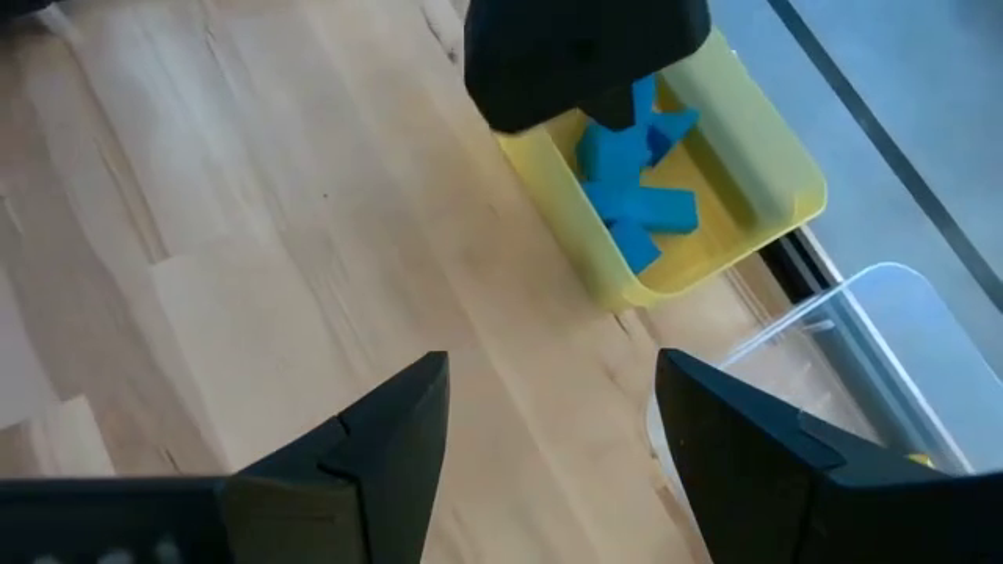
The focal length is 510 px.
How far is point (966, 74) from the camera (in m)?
1.71
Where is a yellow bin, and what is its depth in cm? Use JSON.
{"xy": [740, 162], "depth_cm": 31.3}
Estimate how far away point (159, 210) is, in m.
0.27
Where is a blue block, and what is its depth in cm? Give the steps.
Pixel: (638, 249)
Endpoints: (619, 222), (648, 265)
Span in pixels = sqrt((648 - 619)^2 + (265 - 222)^2) = 52 px
True span: about 3.0 cm
Distance = focal length * true span / span in pixels = 510 * 3.0 / 52 = 29.4 cm
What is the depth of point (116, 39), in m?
0.30
